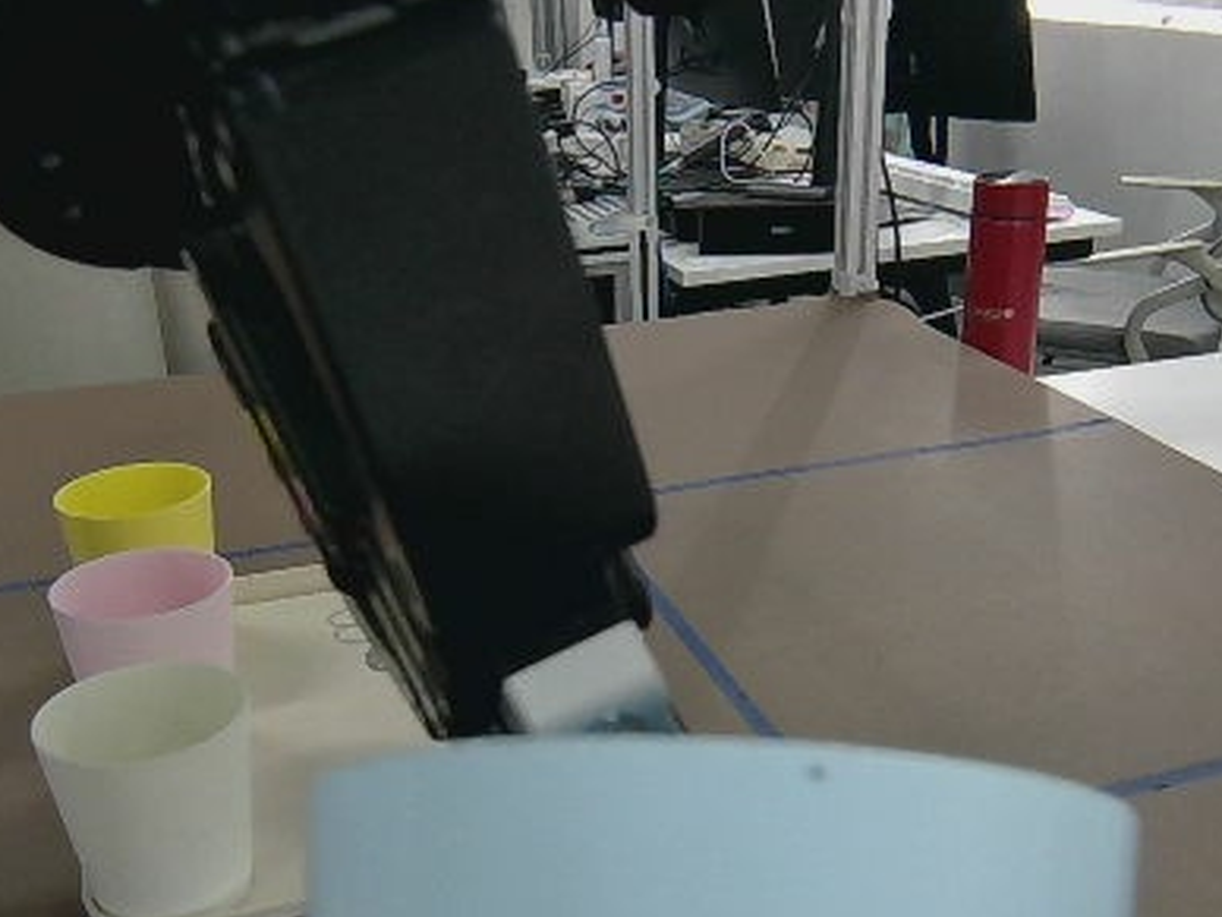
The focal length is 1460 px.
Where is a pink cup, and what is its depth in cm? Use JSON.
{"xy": [146, 603], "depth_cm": 66.1}
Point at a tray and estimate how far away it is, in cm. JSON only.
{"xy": [329, 707], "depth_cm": 70.0}
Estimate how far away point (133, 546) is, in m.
0.707
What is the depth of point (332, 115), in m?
0.177
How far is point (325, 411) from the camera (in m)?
0.198
